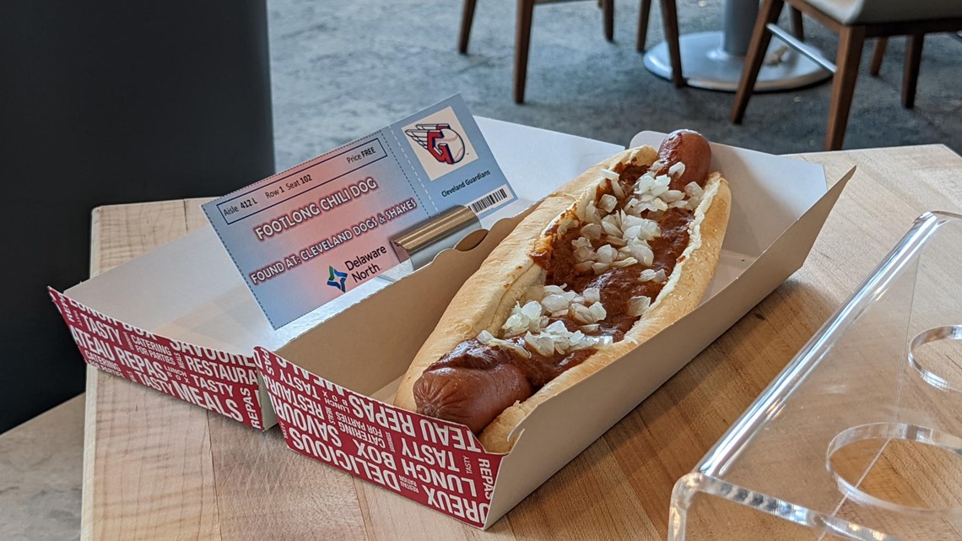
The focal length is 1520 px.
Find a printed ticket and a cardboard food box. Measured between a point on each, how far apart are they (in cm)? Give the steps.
Printed ticket: at (353, 208), depth ≈ 74.6 cm
Cardboard food box: at (391, 321), depth ≈ 70.7 cm
Gap in the image plane ≈ 5.8 cm
Depth gap = 74.6 - 70.7 = 3.9 cm
Straight-line distance = √(gap in the image plane² + depth gap²) = √(5.8² + 3.9²) = 7.0 cm
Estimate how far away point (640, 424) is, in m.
0.671
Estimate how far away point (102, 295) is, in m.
0.752
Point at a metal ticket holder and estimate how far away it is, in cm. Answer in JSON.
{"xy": [433, 240], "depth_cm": 77.7}
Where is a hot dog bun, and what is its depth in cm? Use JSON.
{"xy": [527, 273], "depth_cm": 75.3}
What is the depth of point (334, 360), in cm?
68.3
